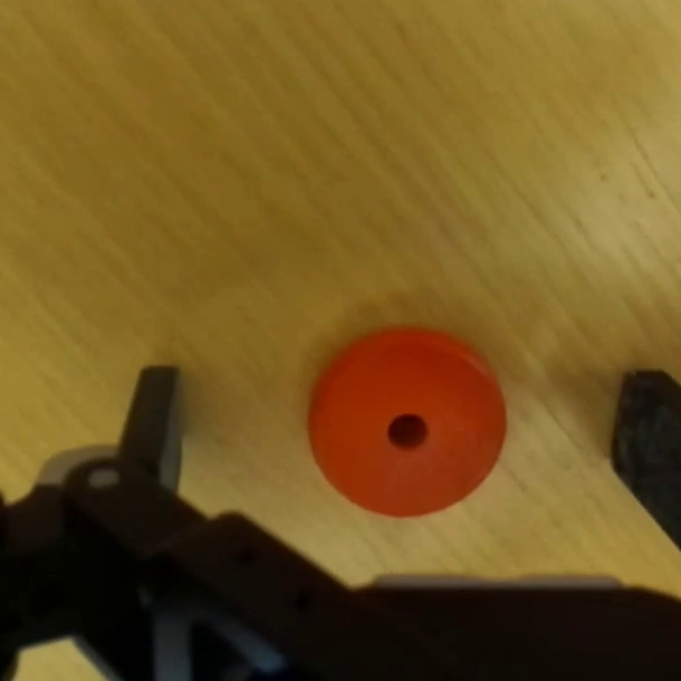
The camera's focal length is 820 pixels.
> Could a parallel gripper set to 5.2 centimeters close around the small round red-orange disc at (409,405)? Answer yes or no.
yes
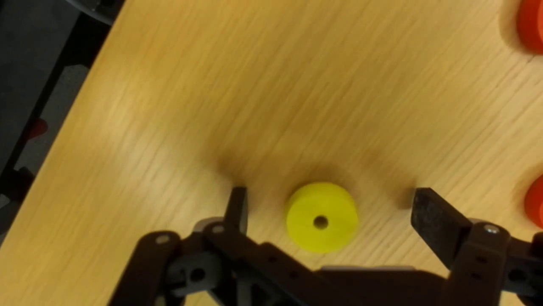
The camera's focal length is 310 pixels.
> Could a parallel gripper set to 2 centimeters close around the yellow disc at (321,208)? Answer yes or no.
no
